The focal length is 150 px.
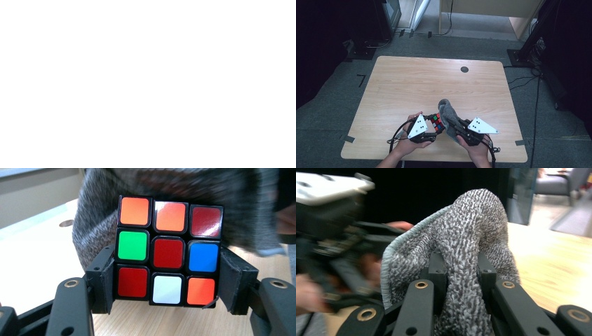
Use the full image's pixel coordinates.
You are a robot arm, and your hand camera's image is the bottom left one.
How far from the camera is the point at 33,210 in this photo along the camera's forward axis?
137.7 cm

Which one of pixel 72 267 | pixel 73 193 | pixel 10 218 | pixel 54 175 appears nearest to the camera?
pixel 72 267

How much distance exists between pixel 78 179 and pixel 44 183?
356 mm

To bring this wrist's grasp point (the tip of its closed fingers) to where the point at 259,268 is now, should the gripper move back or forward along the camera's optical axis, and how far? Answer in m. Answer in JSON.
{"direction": "forward", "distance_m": 0.134}

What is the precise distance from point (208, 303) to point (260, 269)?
0.218m

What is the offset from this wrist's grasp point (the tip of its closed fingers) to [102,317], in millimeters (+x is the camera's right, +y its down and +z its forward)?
(-70, 80, 88)

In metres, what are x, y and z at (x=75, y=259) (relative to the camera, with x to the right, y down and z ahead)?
(-0.146, 0.015, 0.305)

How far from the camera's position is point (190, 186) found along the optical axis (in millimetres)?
89

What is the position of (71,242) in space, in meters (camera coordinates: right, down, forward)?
(-0.182, -0.022, 0.356)

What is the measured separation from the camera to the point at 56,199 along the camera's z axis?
1.506m

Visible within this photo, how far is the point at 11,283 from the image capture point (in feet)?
0.877

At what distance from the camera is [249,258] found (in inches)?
10.53

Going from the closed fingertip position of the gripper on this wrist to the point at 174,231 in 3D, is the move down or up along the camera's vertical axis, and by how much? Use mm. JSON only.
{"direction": "up", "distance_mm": 18}

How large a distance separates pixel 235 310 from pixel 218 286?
0.016 m

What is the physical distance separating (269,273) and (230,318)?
0.115 metres

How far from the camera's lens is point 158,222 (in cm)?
8.3

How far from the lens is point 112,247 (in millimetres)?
102

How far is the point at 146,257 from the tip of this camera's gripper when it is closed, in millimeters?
31

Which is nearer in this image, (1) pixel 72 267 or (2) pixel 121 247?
(2) pixel 121 247

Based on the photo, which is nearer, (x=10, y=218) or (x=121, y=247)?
(x=121, y=247)

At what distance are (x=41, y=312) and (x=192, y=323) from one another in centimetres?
16.9

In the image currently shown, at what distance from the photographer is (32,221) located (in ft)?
4.580

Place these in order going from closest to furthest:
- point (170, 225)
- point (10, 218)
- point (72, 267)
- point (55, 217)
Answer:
point (170, 225), point (72, 267), point (55, 217), point (10, 218)

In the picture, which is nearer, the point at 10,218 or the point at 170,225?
the point at 170,225

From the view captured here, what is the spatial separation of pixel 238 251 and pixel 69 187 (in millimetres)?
1766

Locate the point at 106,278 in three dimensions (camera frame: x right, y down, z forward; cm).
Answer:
(-2.1, 1.3, 7.5)

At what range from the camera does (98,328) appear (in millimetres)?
190
